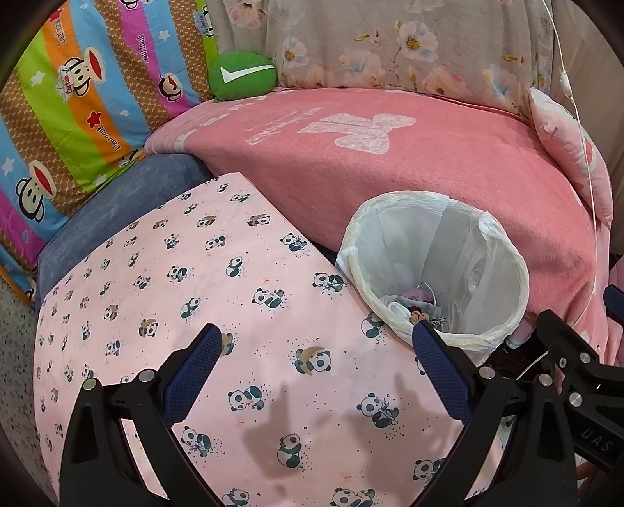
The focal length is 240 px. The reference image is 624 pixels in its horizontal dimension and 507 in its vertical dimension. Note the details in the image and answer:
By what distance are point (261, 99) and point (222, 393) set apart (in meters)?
1.010

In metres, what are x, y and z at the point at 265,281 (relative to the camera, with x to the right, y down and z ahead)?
(-0.062, 0.030, 0.279)

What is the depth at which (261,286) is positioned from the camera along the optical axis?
273 mm

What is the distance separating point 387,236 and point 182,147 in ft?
2.329

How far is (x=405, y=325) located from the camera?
20.0cm

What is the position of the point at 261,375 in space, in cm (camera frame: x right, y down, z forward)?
(-5.3, 11.4, 20.4)

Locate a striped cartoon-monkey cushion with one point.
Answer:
(78, 101)

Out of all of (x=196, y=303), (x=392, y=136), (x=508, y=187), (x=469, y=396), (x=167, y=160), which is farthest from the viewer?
(x=167, y=160)

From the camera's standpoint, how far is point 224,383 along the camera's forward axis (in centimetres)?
19.9

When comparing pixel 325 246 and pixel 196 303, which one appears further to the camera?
pixel 325 246

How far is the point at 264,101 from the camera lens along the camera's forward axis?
2.565 ft

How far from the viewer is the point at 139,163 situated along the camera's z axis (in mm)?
753

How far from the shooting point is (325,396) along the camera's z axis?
18.7 cm

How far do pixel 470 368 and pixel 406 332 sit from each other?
0.443 ft

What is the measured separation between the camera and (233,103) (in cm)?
85.8

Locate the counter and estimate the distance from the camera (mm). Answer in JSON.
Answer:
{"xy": [218, 296], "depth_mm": 270}

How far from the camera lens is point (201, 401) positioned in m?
0.185

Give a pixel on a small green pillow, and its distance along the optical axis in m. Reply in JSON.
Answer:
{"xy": [242, 76], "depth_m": 0.890}

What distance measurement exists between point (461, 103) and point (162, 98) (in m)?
1.237

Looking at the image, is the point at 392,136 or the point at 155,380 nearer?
the point at 155,380
